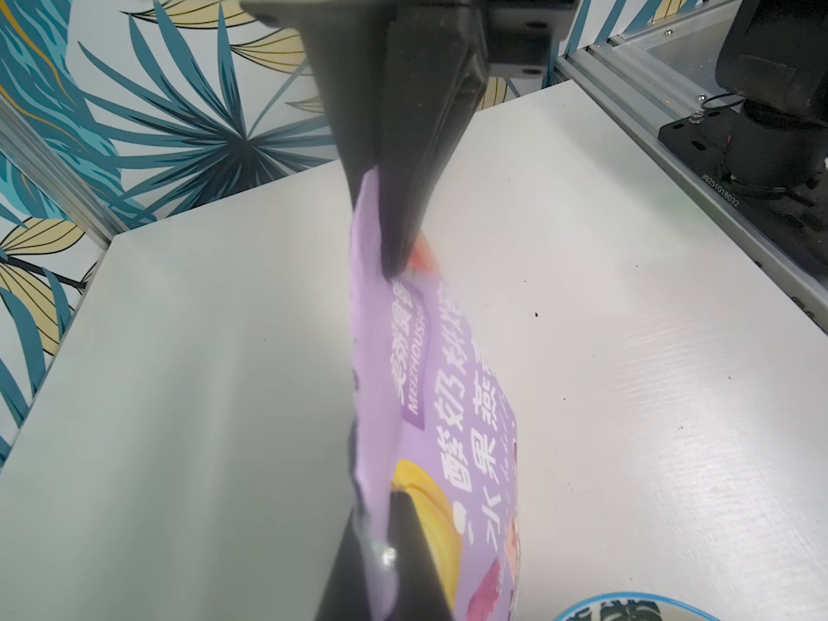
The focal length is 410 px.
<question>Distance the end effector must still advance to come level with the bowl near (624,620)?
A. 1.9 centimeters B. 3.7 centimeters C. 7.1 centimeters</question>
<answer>B</answer>
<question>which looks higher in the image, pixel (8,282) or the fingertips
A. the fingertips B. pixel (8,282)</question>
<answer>B</answer>
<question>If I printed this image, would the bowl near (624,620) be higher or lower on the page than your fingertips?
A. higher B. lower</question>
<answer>B</answer>
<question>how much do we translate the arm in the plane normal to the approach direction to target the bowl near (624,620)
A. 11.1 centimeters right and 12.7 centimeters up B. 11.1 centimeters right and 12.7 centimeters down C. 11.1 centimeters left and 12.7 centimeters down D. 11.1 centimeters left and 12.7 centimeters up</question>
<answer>B</answer>
